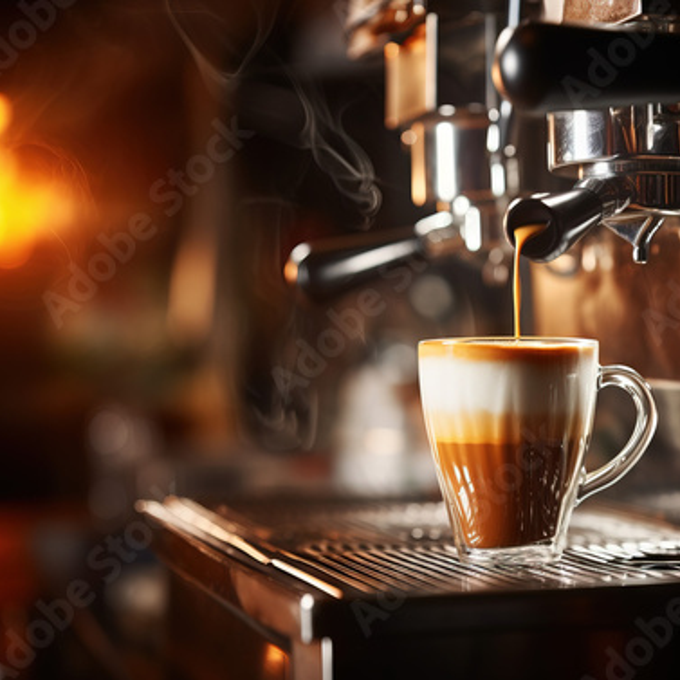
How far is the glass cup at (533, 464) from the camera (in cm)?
64.4
